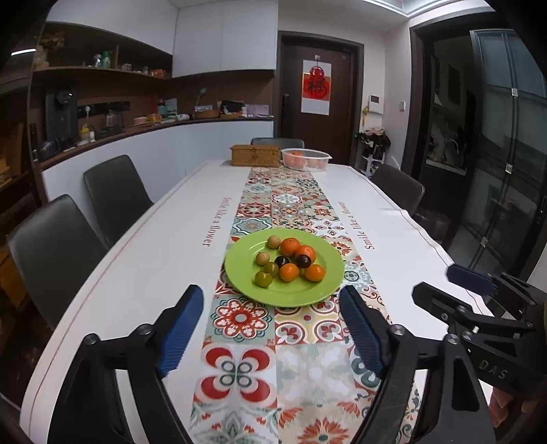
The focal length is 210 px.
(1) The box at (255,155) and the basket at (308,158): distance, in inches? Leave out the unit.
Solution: 10.7
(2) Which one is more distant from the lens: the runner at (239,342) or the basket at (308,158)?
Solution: basket
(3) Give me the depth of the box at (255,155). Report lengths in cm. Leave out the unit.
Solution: 103.0
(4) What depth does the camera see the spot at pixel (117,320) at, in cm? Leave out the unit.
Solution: 25.7
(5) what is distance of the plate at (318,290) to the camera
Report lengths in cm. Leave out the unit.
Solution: 32.9
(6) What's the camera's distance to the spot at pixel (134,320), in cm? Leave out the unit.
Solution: 26.5
